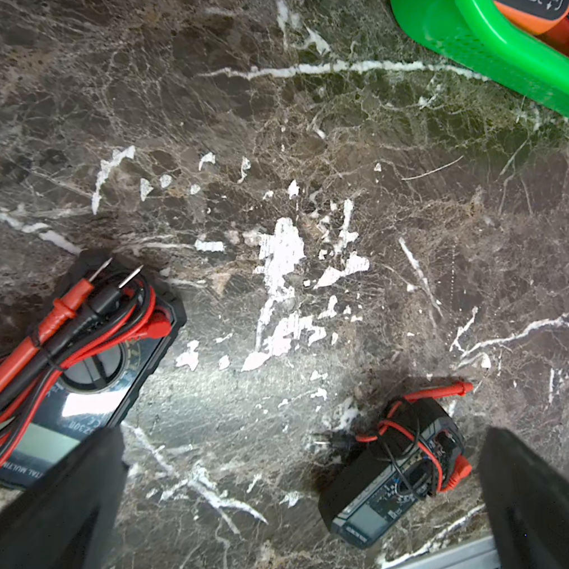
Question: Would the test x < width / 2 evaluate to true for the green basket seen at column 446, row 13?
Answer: no

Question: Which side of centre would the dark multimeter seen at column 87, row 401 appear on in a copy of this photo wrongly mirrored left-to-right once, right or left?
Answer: right

